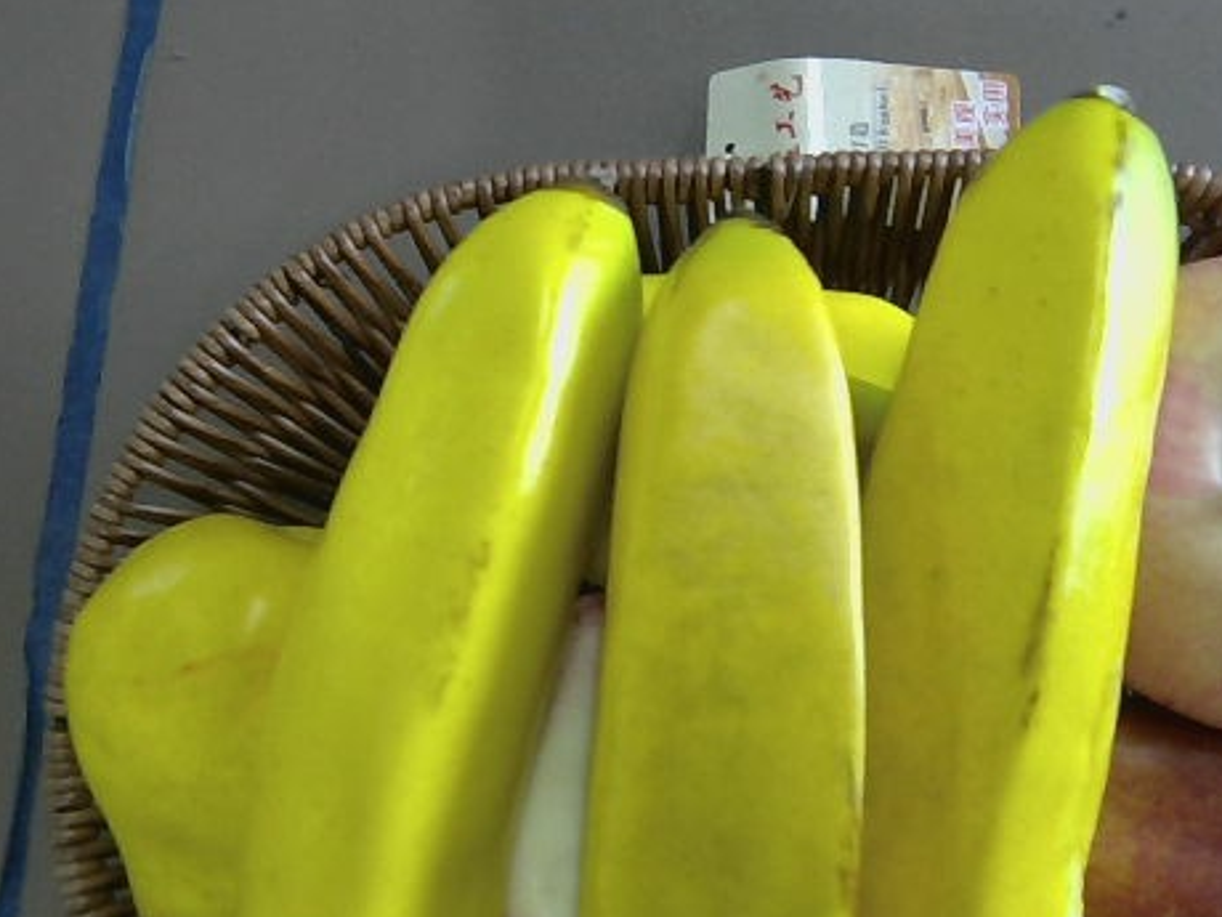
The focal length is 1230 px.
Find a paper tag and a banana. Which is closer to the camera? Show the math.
Paper tag: at (777, 107), depth ≈ 29.0 cm
Banana: at (415, 673), depth ≈ 18.0 cm
Depths: 18.0 < 29.0
Answer: banana
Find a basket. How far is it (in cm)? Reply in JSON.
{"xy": [251, 429], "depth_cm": 27.5}
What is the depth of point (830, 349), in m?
0.187
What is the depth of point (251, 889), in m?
0.188
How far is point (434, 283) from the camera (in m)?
0.206
